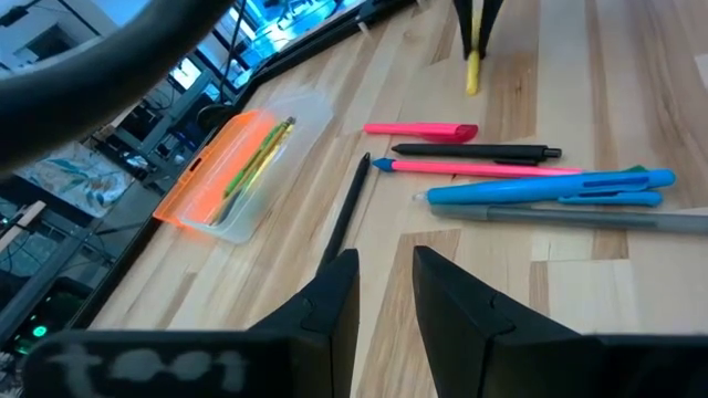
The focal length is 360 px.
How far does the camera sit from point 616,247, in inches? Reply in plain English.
The depth of point 616,247 is 6.8 inches.

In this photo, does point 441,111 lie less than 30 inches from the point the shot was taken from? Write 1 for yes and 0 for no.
1

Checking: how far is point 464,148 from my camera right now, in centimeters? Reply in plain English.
Point 464,148 has a depth from the camera of 27.0 centimeters.

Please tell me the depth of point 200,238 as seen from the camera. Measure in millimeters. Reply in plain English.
In this image, the depth of point 200,238 is roughly 470 millimeters.

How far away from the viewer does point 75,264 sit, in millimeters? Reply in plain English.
Looking through the camera, point 75,264 is about 2732 millimeters away.

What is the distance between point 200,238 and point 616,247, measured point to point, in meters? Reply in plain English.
Taking depth into account, point 200,238 and point 616,247 are 0.446 meters apart.

